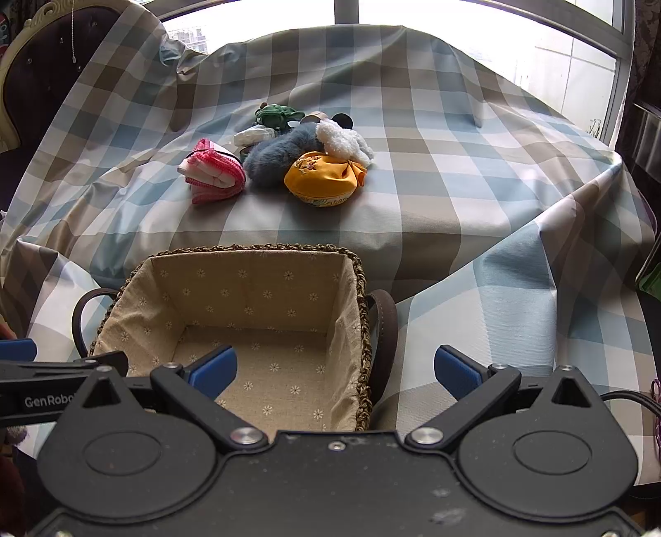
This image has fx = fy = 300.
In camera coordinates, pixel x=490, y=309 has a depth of 18.6 centimetres.
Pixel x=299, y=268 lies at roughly 28.2 centimetres from the camera.
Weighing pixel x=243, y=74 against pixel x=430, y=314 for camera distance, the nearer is pixel x=430, y=314.
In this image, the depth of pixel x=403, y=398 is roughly 18.1 centimetres.
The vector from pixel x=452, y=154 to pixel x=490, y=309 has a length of 32.0 centimetres.
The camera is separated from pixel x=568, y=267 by 28.3 centimetres.
